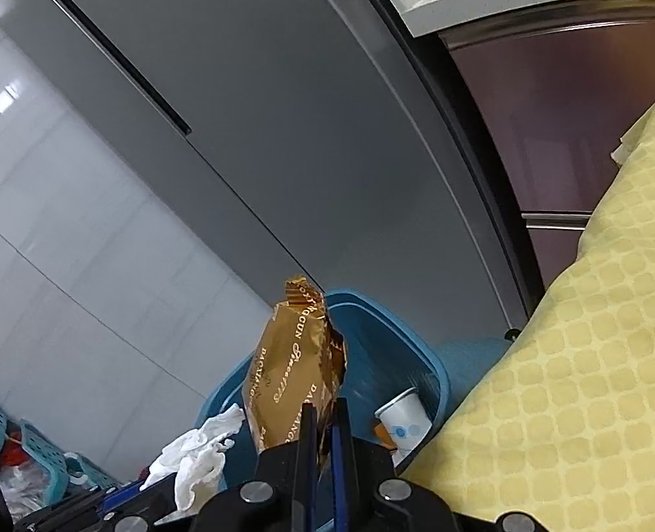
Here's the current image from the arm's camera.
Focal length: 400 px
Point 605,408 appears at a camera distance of 113 millimetres.
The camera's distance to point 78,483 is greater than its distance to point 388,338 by 523 millimetres.
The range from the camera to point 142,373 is 1167 millimetres.
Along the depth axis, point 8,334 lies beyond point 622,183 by 707 millimetres.
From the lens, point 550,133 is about 474 millimetres away.
